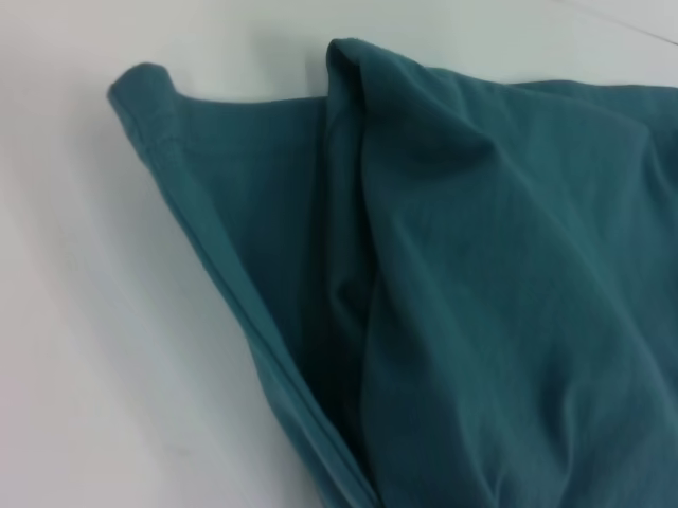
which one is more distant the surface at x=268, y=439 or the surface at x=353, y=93 The surface at x=353, y=93 is further.
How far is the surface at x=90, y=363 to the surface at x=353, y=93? Straight line: 138 millimeters.
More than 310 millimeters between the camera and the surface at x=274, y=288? No
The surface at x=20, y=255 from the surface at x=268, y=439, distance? Roughly 93 millimeters.
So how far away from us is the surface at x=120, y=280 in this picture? Somewhere near 194 millimeters.
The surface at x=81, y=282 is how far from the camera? It's roughly 189 millimeters from the lens.
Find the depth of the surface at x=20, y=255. It's roughly 185 millimeters from the lens.
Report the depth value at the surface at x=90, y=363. The surface at x=90, y=363 sits about 183 millimeters away.
